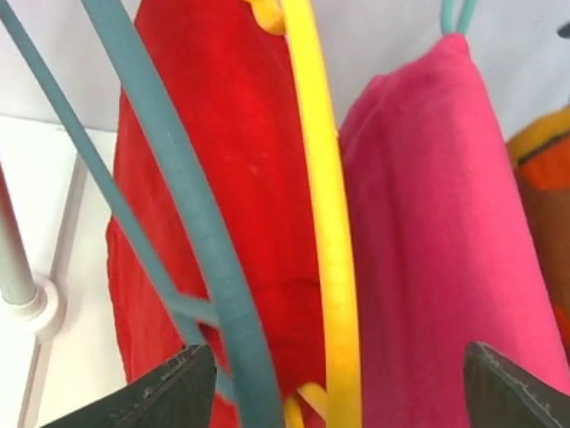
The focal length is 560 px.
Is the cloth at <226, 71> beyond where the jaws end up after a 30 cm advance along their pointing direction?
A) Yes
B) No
B)
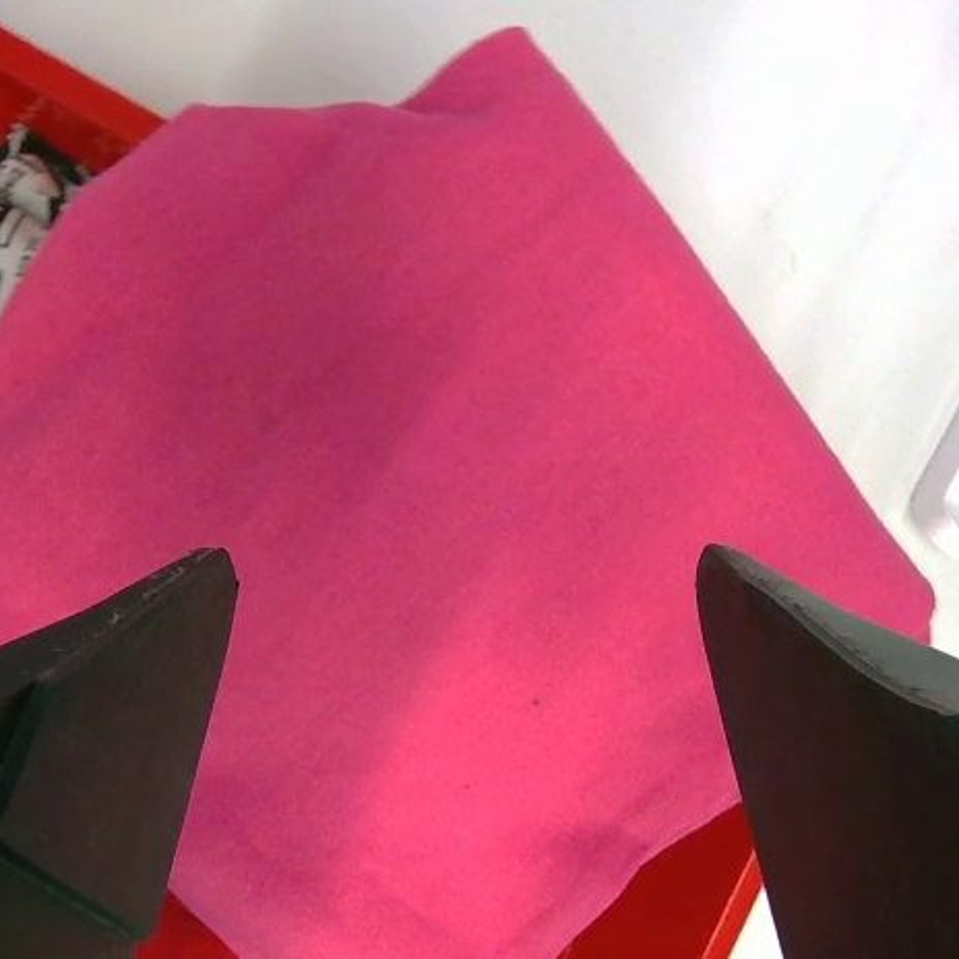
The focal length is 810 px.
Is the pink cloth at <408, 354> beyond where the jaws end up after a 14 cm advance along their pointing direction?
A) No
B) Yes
A)
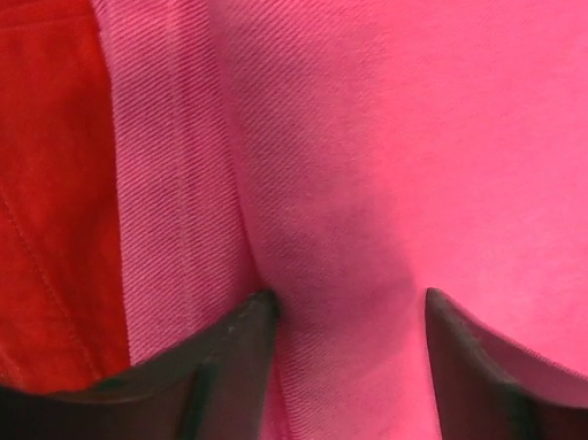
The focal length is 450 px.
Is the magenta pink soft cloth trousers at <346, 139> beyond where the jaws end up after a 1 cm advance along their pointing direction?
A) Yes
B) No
A)
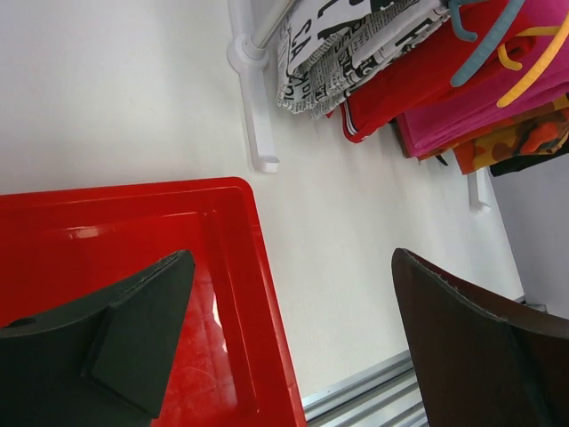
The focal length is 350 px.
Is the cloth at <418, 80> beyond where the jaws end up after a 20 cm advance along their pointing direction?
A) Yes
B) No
A)
